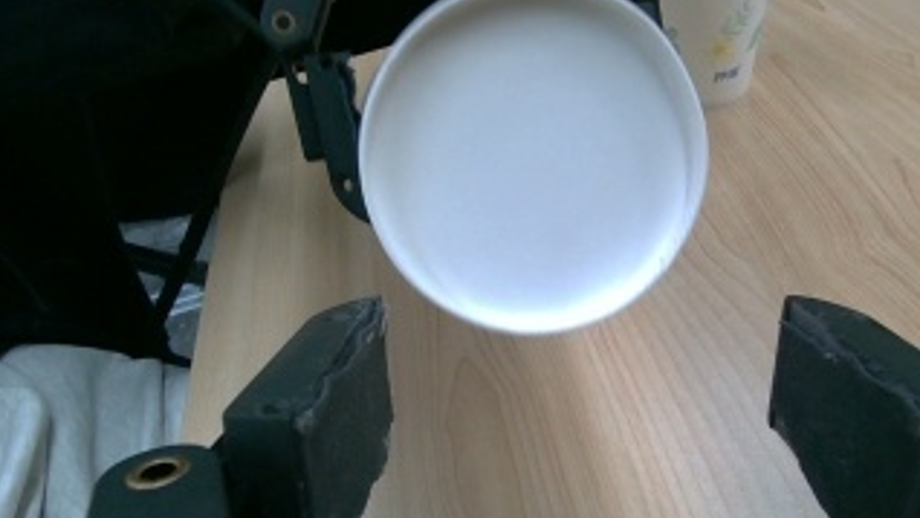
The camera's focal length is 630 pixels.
i wonder if the paper cup at (x=533, y=140) is wider than 0.14 metres
Format: JSON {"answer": false}
Work out how far the paper cup at (x=533, y=140) is from the camera's viewpoint. Give it in metres. Format: JSON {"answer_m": 0.10}
